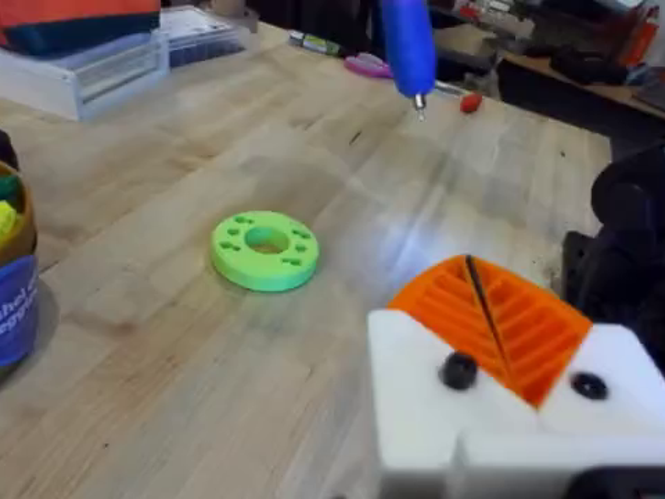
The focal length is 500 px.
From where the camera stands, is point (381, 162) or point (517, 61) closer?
point (381, 162)

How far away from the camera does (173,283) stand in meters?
0.388

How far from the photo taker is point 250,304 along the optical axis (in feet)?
1.266

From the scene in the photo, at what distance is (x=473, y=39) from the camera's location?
5.142 feet

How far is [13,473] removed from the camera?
10.26 inches

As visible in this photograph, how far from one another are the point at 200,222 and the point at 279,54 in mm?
505

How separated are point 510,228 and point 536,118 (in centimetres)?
40.3

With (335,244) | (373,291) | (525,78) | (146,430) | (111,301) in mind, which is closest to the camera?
(146,430)

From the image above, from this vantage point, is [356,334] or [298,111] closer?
[356,334]

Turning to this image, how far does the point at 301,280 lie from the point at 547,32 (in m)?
1.969

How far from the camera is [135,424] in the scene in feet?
0.963

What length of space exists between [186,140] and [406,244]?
273 millimetres

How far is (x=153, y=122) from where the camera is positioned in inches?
22.98

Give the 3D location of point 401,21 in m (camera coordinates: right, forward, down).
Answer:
(0.058, 0.427, -0.192)

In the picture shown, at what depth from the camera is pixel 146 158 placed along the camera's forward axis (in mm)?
522

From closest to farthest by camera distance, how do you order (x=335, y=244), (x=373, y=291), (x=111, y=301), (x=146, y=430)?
(x=146, y=430) < (x=111, y=301) < (x=373, y=291) < (x=335, y=244)

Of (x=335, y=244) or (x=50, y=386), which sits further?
(x=335, y=244)

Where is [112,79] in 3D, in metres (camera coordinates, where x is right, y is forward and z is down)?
(-0.255, 0.597, -0.198)

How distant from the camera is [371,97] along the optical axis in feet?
2.580

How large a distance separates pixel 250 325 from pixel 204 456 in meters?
0.105

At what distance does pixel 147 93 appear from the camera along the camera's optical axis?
63.9cm

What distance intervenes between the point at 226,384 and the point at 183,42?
563mm

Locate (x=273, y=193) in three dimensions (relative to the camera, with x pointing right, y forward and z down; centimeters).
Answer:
(-6.0, 51.6, -5.7)
